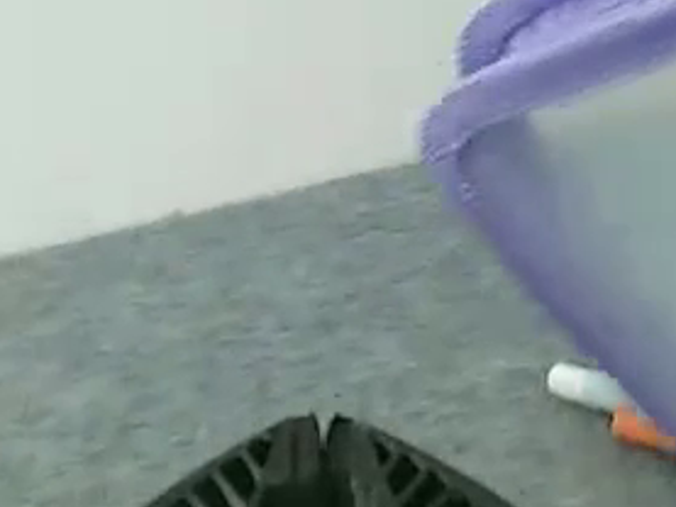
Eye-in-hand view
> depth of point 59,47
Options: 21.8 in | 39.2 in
21.8 in
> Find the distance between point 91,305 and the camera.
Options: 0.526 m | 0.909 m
0.526 m
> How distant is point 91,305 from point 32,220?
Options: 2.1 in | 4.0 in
4.0 in
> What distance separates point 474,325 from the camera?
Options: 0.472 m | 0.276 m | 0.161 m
0.472 m
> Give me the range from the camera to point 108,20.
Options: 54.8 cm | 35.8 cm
54.8 cm
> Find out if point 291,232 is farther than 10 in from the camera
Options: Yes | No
Yes
